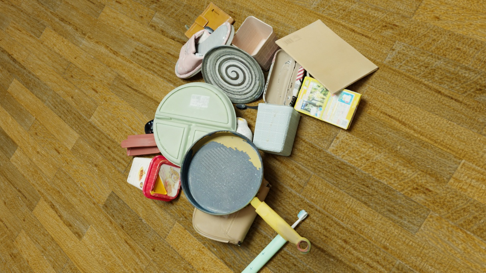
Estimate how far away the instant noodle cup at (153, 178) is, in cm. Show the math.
Edges: (127, 178), (180, 178)
Actual size across the line of sight ≈ 14.6 cm
Size in the image = 180 − 127 = 53 px
Focal length ≈ 350 px
Depth = focal length × actual size ÷ size in the image = 350 × 14.6 ÷ 53 = 96.4 cm
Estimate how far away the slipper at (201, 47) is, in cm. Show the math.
Edges: (174, 73), (230, 23)
Actual size across the line of sight ≈ 20.8 cm
Size in the image = √((230 − 174)² + (73 − 23)²) = 75 px
Depth = focal length × actual size ÷ size in the image = 350 × 20.8 ÷ 75 = 97.1 cm
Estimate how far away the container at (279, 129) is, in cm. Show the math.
Edges: (280, 105), (272, 153)
Actual size across the line of sight ≈ 12.1 cm
Size in the image = √((280 − 272)² + (153 − 105)²) = 49 px
Depth = focal length × actual size ÷ size in the image = 350 × 12.1 ÷ 49 = 86.4 cm
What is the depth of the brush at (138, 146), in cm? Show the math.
Edges: (121, 146), (156, 143)
Actual size across the line of sight ≈ 10.2 cm
Size in the image = √((156 − 121)² + (146 − 143)²) = 35 px
Depth = focal length × actual size ÷ size in the image = 350 × 10.2 ÷ 35 = 102.0 cm
